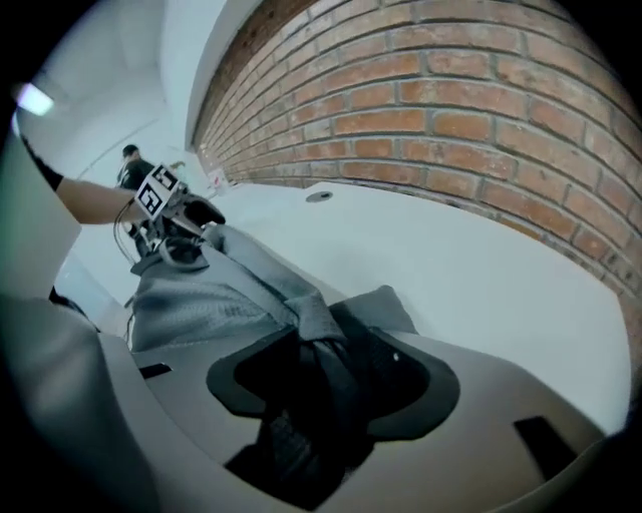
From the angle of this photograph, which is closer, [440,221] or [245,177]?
[440,221]

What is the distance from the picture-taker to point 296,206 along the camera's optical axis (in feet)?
1.11

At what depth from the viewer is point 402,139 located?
0.843ft

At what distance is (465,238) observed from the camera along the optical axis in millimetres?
166

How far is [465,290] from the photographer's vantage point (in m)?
0.12

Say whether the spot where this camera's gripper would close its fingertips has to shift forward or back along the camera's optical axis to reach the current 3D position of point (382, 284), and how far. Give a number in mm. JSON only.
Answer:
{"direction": "forward", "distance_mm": 43}

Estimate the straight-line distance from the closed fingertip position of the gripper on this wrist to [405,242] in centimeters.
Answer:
15.0

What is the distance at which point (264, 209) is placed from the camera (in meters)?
0.38

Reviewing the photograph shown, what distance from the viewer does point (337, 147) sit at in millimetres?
370

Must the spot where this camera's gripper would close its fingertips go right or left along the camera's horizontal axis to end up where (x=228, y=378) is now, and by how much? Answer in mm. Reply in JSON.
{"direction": "left", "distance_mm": 29}

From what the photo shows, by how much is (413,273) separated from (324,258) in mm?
107

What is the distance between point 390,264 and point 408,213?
0.12m

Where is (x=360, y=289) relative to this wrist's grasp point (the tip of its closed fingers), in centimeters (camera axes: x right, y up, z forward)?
(3.9, 2.0, 4.4)

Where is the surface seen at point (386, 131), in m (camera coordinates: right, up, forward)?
(0.127, 0.275, 0.266)

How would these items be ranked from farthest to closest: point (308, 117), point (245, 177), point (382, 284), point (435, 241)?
point (245, 177)
point (308, 117)
point (435, 241)
point (382, 284)

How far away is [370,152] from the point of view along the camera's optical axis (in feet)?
1.06

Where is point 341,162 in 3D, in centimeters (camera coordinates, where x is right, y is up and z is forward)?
(3.6, 27.0, 39.5)

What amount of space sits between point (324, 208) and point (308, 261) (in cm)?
14.4

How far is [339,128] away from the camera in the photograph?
1.074 ft

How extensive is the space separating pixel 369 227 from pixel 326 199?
15.1 centimetres

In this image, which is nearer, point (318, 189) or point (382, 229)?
point (382, 229)

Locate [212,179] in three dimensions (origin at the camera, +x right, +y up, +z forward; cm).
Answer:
(-66.2, 43.5, 68.0)

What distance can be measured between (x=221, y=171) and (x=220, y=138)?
0.43 meters

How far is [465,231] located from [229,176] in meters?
1.56

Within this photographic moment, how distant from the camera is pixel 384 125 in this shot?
0.26m

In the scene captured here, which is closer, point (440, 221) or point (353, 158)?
point (440, 221)

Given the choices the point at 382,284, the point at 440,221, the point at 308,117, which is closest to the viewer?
the point at 382,284
